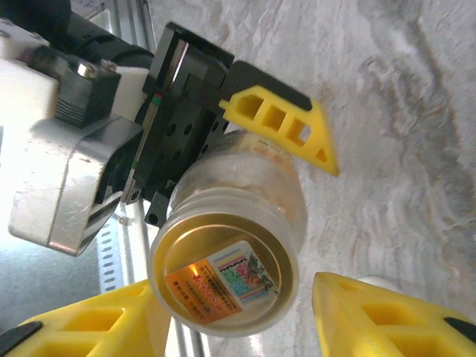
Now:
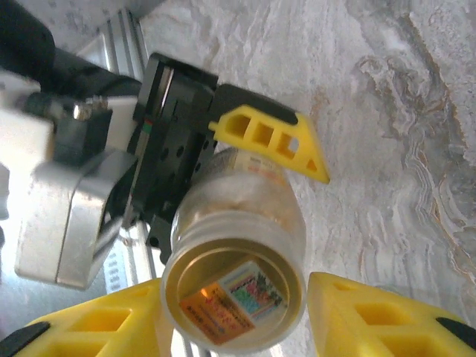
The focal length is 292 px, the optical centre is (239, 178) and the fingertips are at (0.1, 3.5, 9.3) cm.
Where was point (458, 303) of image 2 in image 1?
[442, 295]
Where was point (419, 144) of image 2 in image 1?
[418, 145]
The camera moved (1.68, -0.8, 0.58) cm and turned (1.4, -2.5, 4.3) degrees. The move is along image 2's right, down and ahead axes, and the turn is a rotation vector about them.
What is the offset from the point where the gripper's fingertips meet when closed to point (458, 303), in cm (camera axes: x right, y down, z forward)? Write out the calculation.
Match in image 1: (442, 295)
Lens distortion: small
Corrected for the turn = (442, 295) rotated by (-1.4, 2.5, -4.3) degrees = (473, 291)
Shift in x = 473 − 458 = 15 px
Pixels from centre = 473 − 239 = 234 px
Depth = (focal length × move right − pixels from centre × move ahead) / shift = (292 × 1.68 − 234 × 0.58) / 15 = (490.56 − 135.72) / 15 = 354.84 / 15 = 23.7 cm
Right of the camera ≈ 18.1 cm
Down from the camera ≈ 10.2 cm
Offset = (right, down, depth) − fingertips = (18.1, 10.2, 23.7) − (0.1, 3.5, 9.3) = (18.0, 6.7, 14.4) cm
Between the fingers? no
